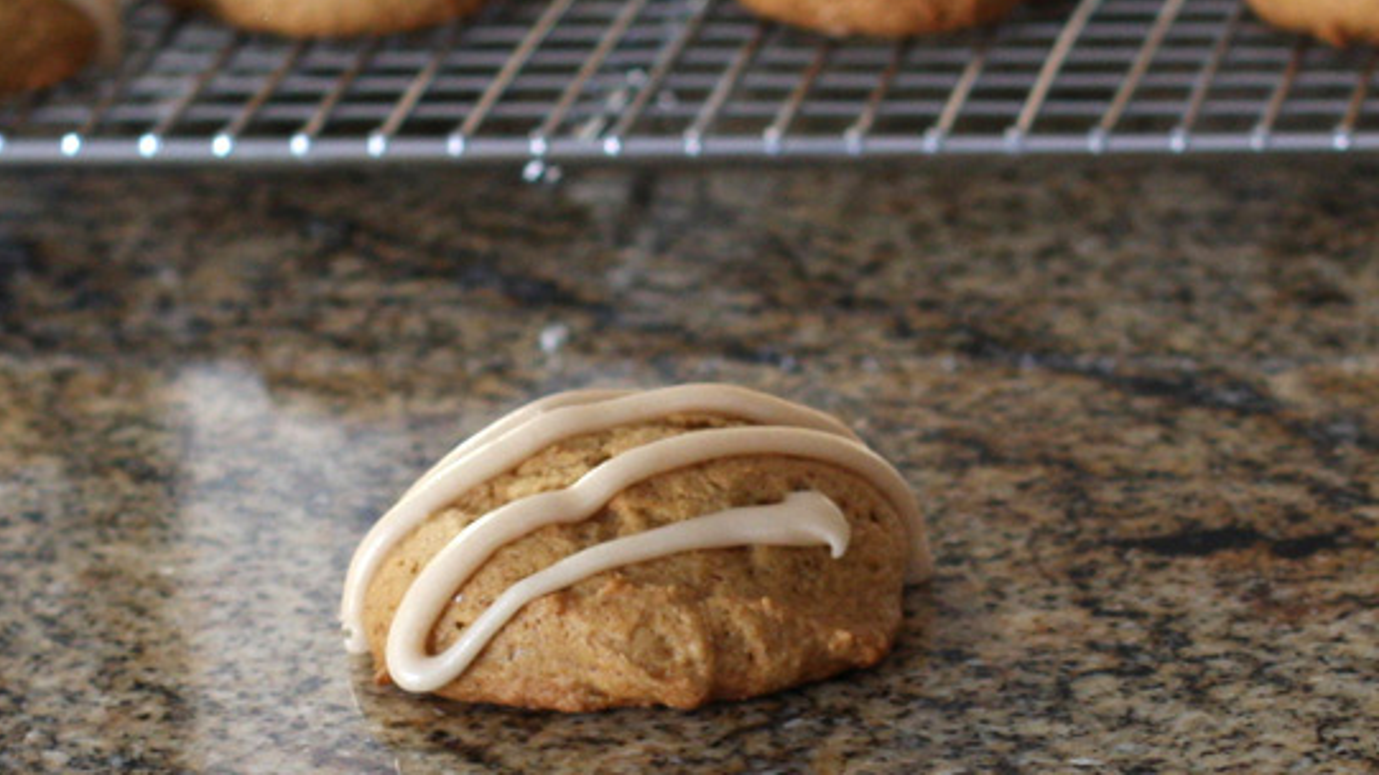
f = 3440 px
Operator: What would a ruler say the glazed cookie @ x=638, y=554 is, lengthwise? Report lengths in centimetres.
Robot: around 6.4cm
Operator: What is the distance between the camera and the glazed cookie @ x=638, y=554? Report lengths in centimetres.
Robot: 37.8cm or so.
